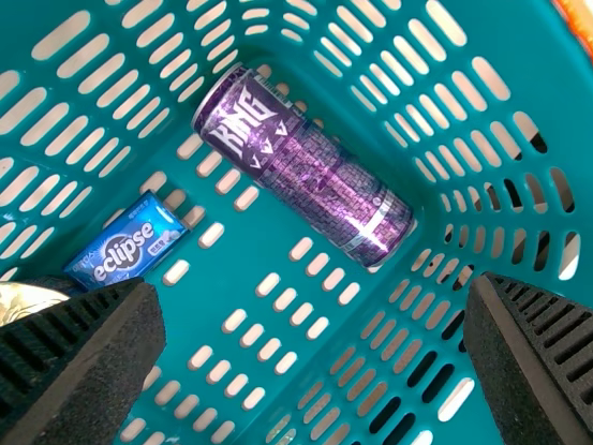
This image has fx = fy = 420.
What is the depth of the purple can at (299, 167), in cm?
26.3
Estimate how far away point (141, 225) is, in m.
0.273
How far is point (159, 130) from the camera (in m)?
0.272
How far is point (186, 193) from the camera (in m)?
0.300
